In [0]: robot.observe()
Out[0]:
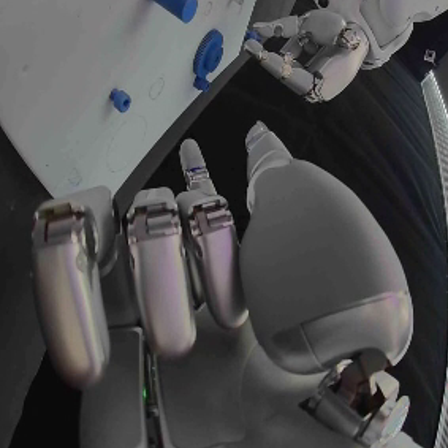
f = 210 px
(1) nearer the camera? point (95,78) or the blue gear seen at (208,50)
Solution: point (95,78)
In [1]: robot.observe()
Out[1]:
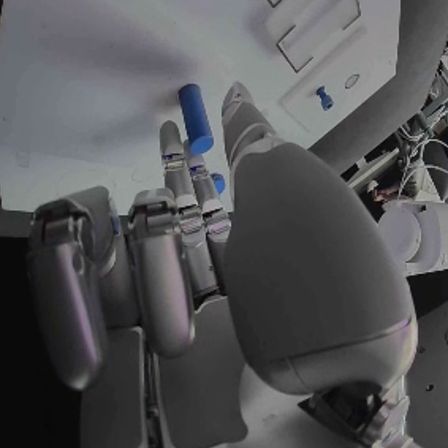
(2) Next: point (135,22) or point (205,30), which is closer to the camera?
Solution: point (135,22)
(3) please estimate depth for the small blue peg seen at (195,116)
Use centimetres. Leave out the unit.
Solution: 12.6
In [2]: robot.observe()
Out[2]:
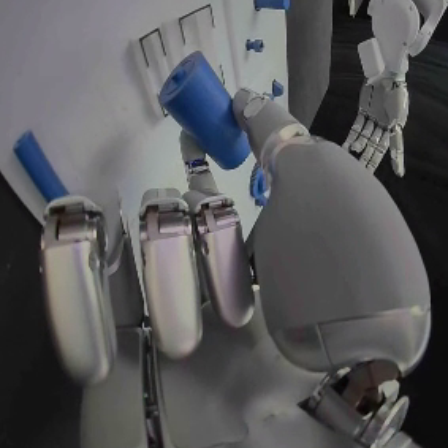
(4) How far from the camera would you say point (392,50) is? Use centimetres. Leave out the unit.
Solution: 19.2
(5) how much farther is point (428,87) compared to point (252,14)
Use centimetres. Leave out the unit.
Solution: 82.0
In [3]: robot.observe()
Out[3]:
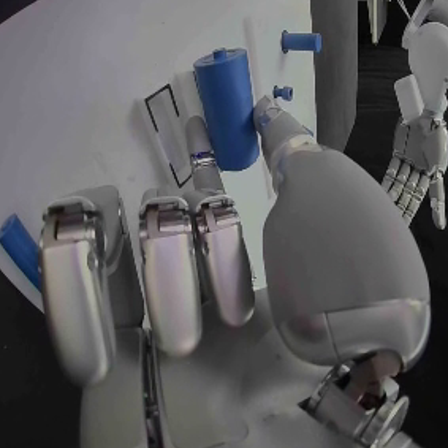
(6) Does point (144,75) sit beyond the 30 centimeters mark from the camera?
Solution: No.
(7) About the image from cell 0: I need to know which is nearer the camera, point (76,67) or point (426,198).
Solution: point (76,67)
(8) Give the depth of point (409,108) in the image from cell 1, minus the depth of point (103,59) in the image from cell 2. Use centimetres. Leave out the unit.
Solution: 28.3
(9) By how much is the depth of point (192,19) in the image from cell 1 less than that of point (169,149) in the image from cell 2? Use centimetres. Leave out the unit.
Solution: 9.4
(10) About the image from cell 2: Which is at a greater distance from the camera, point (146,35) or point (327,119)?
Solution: point (327,119)
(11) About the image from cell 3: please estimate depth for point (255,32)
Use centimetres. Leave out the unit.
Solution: 16.4
